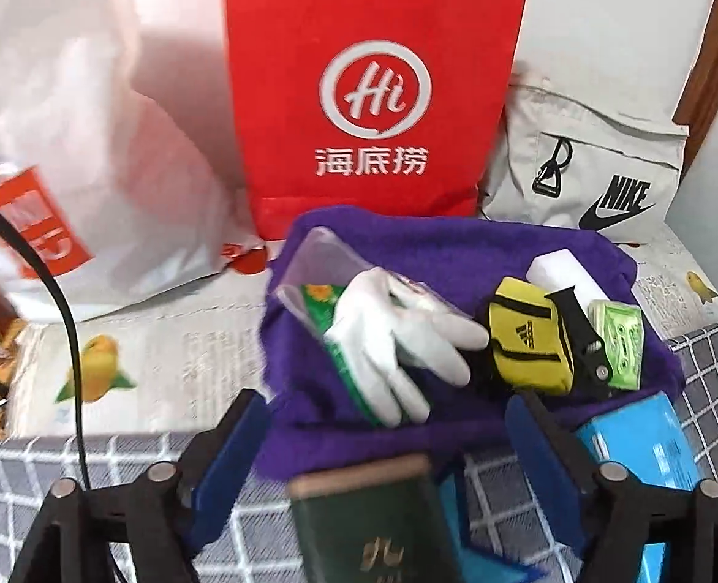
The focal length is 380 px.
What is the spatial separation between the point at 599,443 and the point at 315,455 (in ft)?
0.60

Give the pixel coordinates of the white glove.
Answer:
[400, 343]

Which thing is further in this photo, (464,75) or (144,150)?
(464,75)

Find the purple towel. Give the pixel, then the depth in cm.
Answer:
(454, 250), 36.2 cm

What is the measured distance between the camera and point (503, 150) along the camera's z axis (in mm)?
357

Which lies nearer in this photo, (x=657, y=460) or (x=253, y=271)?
(x=657, y=460)

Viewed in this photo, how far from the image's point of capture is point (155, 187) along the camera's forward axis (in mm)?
235

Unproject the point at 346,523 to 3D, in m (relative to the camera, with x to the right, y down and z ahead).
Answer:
(-0.008, 0.115, 0.162)

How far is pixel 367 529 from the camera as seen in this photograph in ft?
0.53

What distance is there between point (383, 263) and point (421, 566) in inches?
10.18

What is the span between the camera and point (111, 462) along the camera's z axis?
20.2cm

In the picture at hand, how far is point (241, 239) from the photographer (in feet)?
1.19

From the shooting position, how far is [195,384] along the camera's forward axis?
0.27 metres

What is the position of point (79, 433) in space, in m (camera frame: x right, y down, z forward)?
(-0.214, 0.105, 0.211)

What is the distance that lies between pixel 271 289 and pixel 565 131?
32.4cm

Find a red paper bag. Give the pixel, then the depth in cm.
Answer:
(375, 90), 26.1 cm

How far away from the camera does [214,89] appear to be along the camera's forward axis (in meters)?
0.35

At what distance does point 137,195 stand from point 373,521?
24.6 cm

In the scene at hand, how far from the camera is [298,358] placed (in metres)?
0.25

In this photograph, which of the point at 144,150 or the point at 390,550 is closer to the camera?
the point at 390,550
